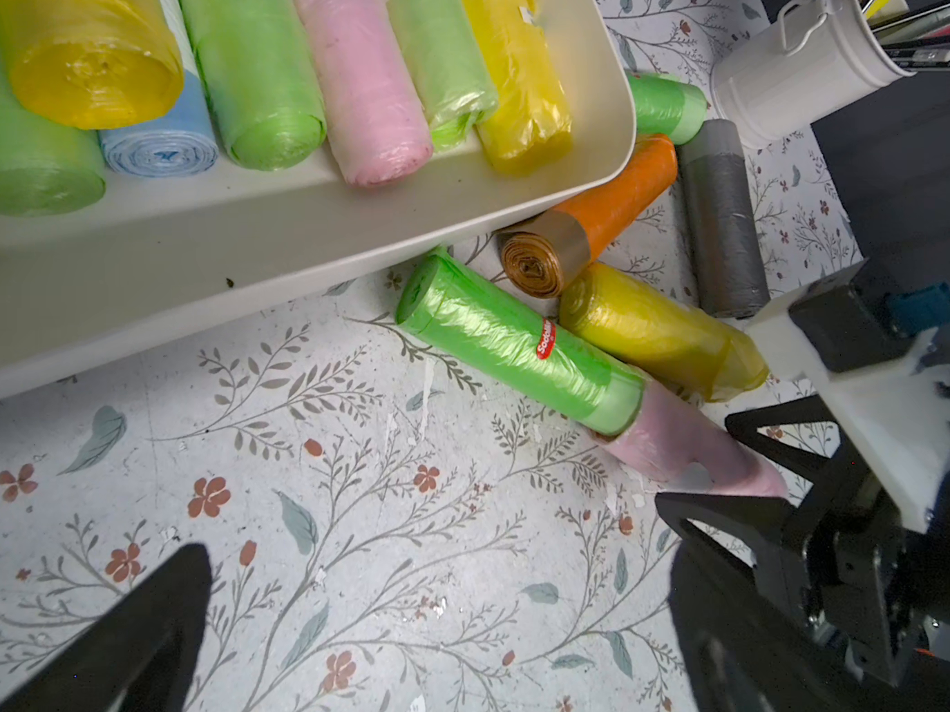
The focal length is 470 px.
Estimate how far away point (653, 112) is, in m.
0.339
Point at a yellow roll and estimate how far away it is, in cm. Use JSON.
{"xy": [628, 318], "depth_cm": 27.7}
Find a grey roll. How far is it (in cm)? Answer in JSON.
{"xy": [716, 188], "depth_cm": 35.8}
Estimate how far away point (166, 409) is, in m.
0.204
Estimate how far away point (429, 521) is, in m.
0.245
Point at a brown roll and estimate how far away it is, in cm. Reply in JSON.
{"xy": [550, 246], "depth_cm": 25.9}
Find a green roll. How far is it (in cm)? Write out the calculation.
Pixel: (458, 312)
Edges: (501, 380), (541, 317)
Size in the image = sqrt((541 - 501)^2 + (380 - 317)^2) = 75 px
Physical size: about 3.8 cm
Depth = focal length * physical size / size in the image = 470 * 3.8 / 75 = 23.8 cm
